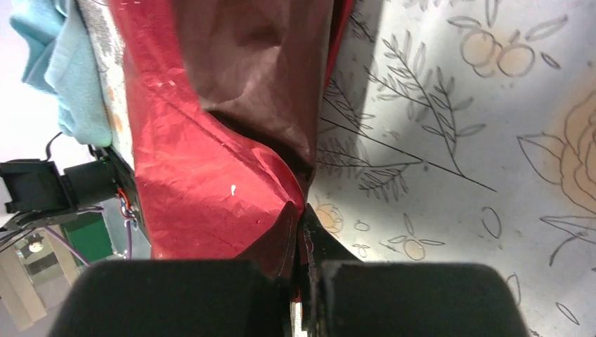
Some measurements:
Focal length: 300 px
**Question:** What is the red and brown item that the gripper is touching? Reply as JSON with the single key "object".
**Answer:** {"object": "cloth"}

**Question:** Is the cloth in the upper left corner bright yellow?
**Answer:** No, the cloth in the upper left corner is light blue.

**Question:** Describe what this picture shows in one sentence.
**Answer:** A dark gripper is at a piece of red and brown fabric lying on a pale surface printed with leaves and round shapes, with a light blue cloth and some black equipment with wires off to the left.

**Question:** Tell me which of the spot at pixel x=544, y=204 and the spot located at x=204, y=175 is more distant from the lens.
**Answer:** spot located at x=204, y=175

